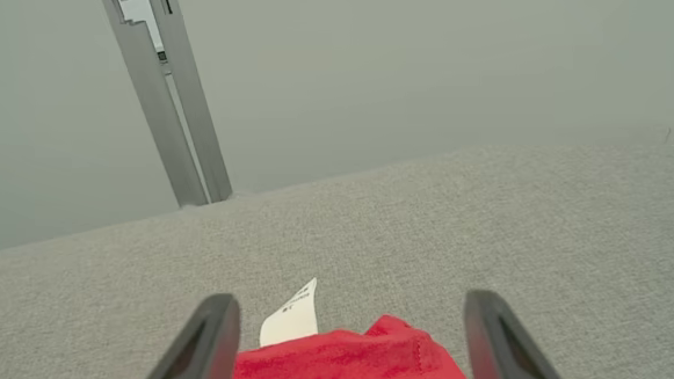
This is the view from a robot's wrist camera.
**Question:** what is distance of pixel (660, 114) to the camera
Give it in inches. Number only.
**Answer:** 31.6

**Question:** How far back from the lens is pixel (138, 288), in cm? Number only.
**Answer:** 34.1

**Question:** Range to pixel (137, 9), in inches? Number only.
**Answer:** 26.3

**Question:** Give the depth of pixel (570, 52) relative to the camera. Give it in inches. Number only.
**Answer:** 29.6

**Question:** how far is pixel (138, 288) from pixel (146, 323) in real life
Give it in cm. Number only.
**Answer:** 4.1

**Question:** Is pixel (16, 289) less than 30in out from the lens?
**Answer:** Yes.

